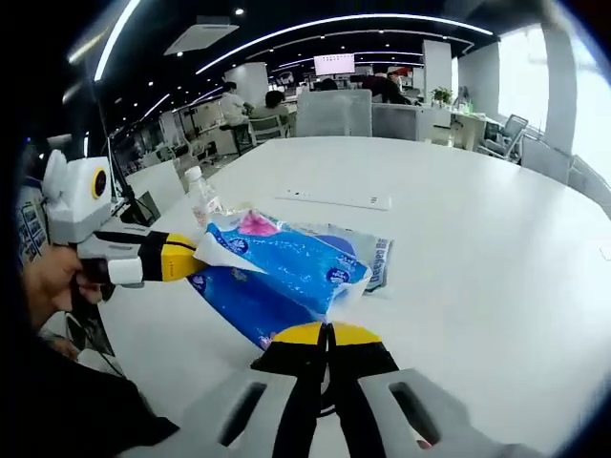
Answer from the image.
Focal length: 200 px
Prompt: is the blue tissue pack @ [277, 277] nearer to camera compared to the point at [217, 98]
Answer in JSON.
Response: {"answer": true}

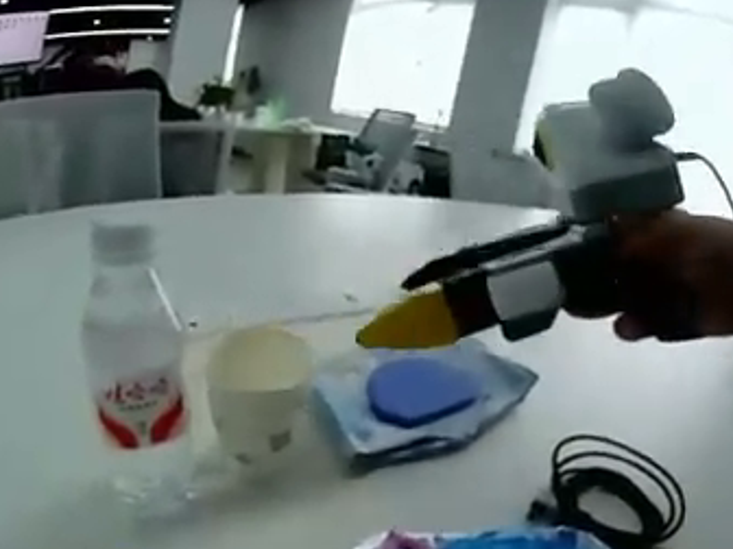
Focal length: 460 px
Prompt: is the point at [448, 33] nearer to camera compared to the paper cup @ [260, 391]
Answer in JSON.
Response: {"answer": false}

